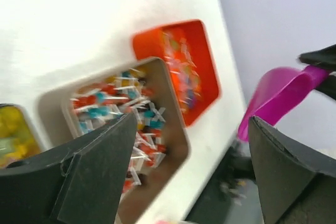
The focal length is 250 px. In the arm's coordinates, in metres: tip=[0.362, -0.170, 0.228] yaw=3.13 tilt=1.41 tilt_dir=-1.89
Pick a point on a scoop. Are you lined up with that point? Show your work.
Scoop: at (282, 96)
Going straight down, the gripper lands at: (14, 140)
Offset right in the picture ~ 0.158 m
Offset up in the picture ~ 0.058 m
Picture right, in the arm's axes = (cos(yaw), sin(yaw)) = (cos(3.13), sin(3.13)) = (-1.000, 0.012)
Picture up, in the arm's axes = (-sin(yaw), cos(yaw)) = (-0.012, -1.000)
Move = offset right * picture right + offset up * picture up = 0.158 * (-1.000, 0.012) + 0.058 * (-0.012, -1.000) = (-0.159, -0.056) m
Target = tip + move = (0.362, -0.170) + (-0.159, -0.056) = (0.203, -0.226) m
Length of the move = sqrt((-0.159)**2 + (-0.056)**2) = 0.169 m
Lined up (within 0.02 m)? 0.169 >= 0.02, so no
